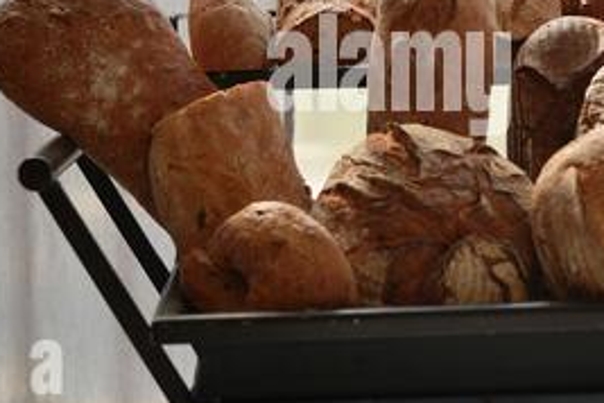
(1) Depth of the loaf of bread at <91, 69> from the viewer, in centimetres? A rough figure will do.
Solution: roughly 240 cm
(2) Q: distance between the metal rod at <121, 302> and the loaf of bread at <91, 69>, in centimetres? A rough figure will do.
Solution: roughly 32 cm
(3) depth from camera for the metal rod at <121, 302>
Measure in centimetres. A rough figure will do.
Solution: roughly 220 cm
